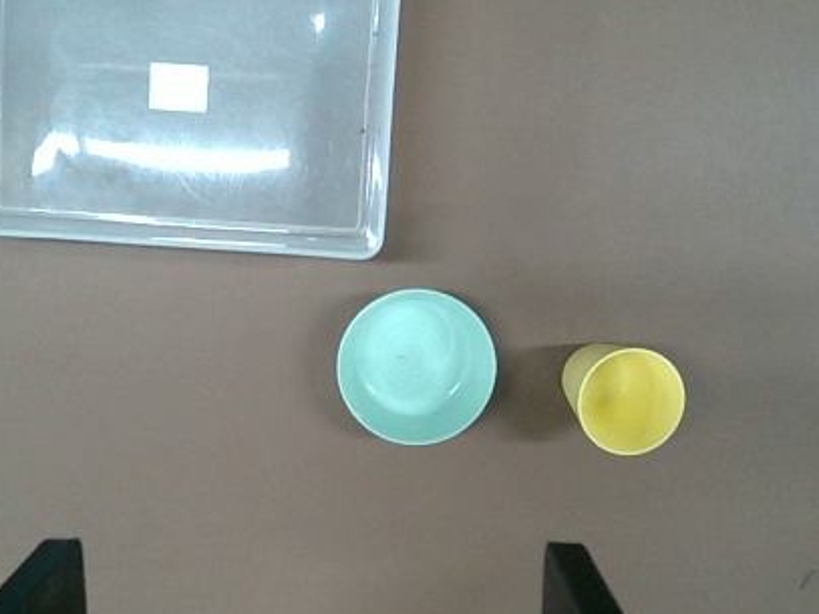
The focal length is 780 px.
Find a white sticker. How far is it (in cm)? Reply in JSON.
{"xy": [180, 85], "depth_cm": 60.6}
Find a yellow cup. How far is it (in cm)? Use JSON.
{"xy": [626, 395], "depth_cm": 61.6}
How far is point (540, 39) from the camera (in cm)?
60.4
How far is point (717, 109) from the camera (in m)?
0.610
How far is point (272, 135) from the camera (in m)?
0.611
